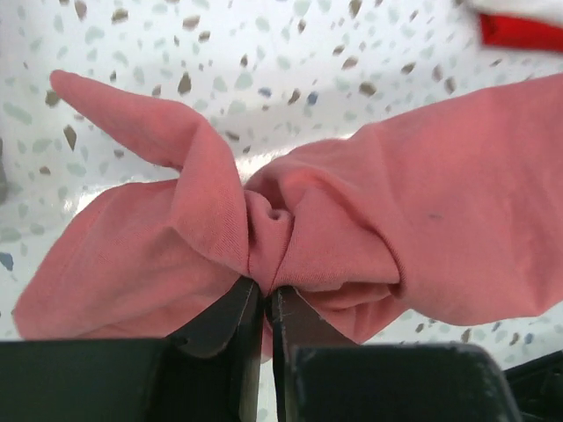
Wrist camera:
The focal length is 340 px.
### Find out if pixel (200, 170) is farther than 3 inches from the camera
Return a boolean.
true

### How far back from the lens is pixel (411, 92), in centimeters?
43.2 centimeters

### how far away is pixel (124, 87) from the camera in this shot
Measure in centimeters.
38.0 centimeters

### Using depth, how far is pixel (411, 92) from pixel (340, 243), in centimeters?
36.5 centimeters

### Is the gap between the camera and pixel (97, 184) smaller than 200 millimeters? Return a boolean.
false

